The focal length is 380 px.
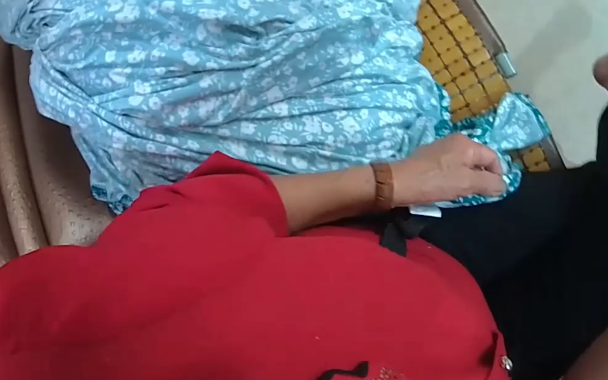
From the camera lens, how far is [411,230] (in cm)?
34.3

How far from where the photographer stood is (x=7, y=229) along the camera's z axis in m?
0.38

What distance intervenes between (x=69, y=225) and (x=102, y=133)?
208 mm

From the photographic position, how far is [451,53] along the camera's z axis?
1.485 feet

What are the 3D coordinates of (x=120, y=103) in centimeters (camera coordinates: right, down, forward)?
(-16.7, -7.8, 30.8)

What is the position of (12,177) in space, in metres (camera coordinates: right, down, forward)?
(-0.401, -0.016, 0.404)

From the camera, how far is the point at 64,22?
26.6 centimetres

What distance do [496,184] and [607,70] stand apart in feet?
1.25

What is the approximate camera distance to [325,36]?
32.3 centimetres

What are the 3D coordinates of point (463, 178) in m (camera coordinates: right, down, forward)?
(0.136, -0.010, 0.305)

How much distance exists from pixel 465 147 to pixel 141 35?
0.30 metres

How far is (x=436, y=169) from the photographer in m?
0.30

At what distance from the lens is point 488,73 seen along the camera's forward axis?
0.44 meters

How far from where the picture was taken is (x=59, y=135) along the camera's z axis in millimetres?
486

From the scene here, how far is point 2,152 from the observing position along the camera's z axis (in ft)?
1.32
